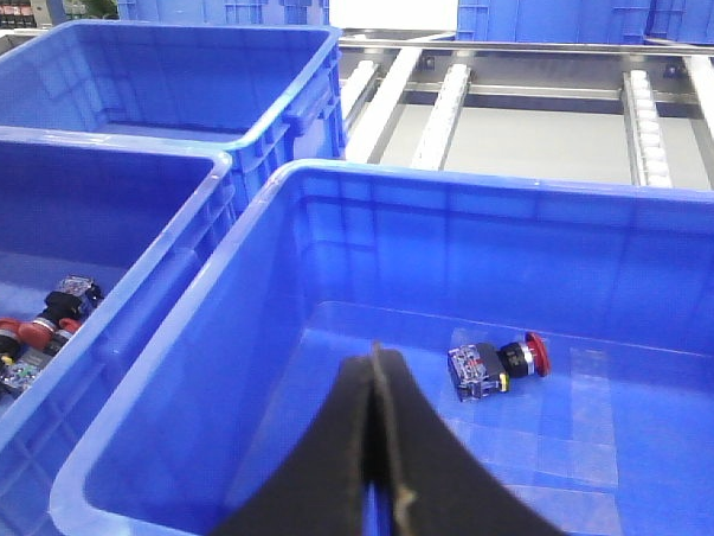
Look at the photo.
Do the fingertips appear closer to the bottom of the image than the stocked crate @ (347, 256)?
yes
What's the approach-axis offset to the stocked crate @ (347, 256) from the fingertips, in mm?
402
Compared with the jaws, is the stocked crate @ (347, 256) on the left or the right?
left
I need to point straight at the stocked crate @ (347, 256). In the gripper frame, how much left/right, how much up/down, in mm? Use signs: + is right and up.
-19, -135
